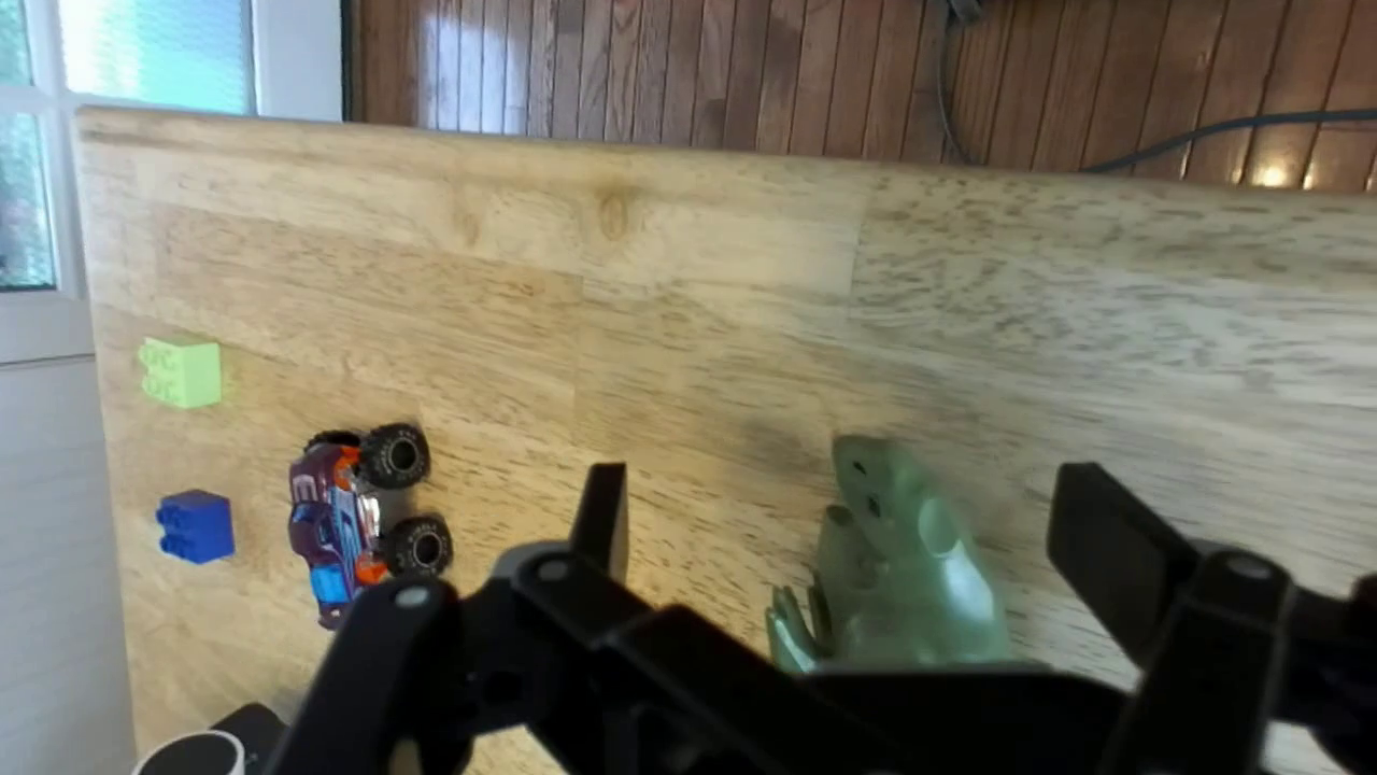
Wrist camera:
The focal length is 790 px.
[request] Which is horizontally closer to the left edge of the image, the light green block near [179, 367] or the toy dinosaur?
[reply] the light green block
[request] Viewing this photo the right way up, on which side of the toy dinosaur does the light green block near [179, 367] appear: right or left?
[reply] left
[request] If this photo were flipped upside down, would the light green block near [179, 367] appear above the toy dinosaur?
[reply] no
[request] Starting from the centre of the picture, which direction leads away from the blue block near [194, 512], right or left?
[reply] right
